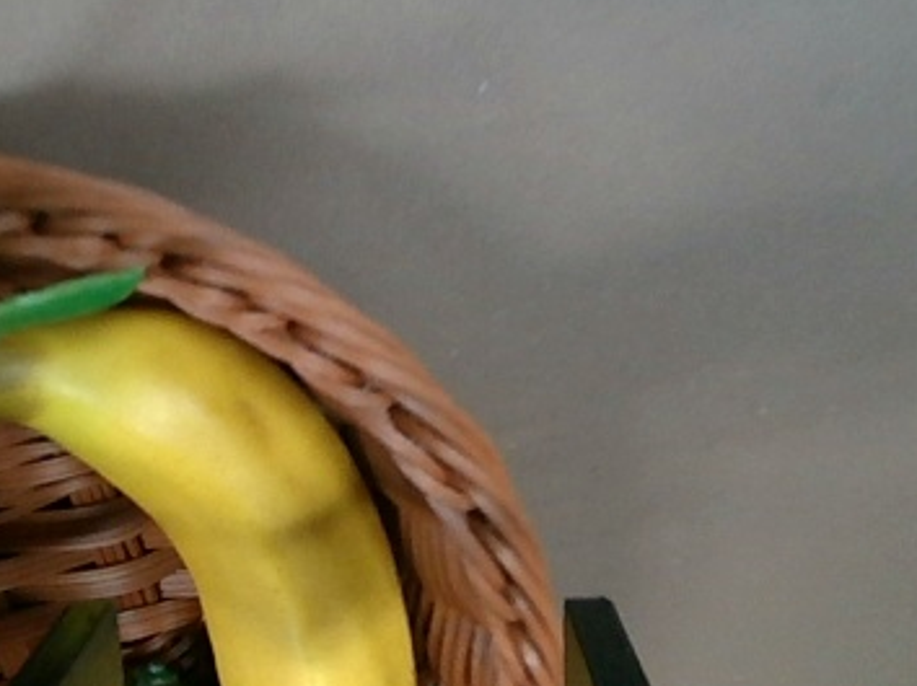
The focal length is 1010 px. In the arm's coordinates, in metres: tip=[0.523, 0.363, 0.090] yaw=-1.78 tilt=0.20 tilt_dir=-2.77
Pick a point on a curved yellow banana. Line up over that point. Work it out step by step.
Curved yellow banana: pixel (286, 601)
Spot straight below the gripper: (330, 521)
Offset right in the picture ≈ -0.010 m
Offset up in the picture ≈ -0.014 m
Picture right, in the arm's axes = (cos(yaw), sin(yaw)) = (cos(-1.78), sin(-1.78)) = (-0.208, -0.978)
Picture up, in the arm's axes = (-sin(yaw), cos(yaw)) = (0.978, -0.208)
Move = offset right × picture right + offset up × picture up = -0.010 × (-0.208, -0.978) + (-0.014) × (0.978, -0.208) = (-0.012, 0.013) m
New position = tip + move = (0.523, 0.363) + (-0.012, 0.013) = (0.511, 0.376) m
Distance to move = √((-0.012)² + 0.013²) = 0.018 m
Lined up already (within 0.02 m)? 0.018 < 0.02, so yes
